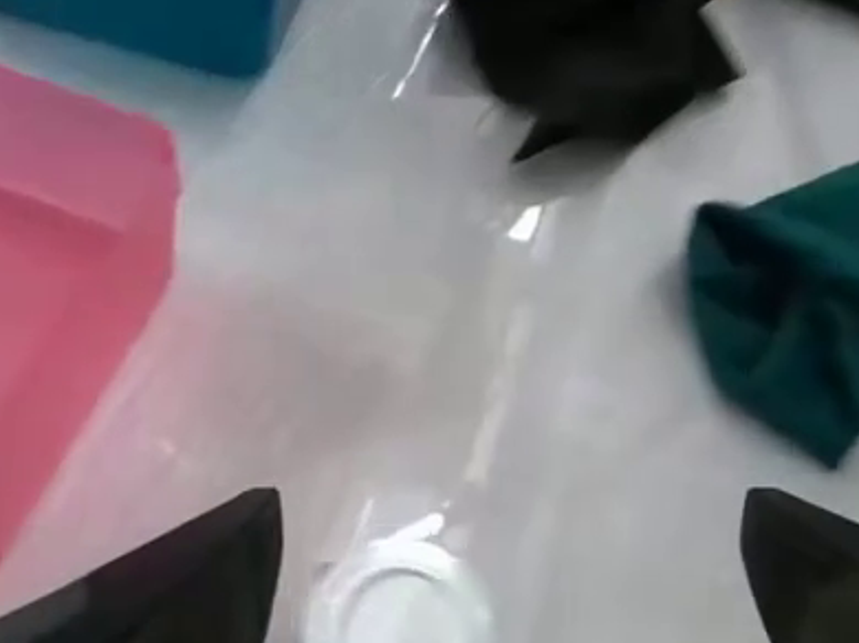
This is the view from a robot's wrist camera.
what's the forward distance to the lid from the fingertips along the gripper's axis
38 mm in the pointing direction.
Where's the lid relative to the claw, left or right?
Left, judging by the image.
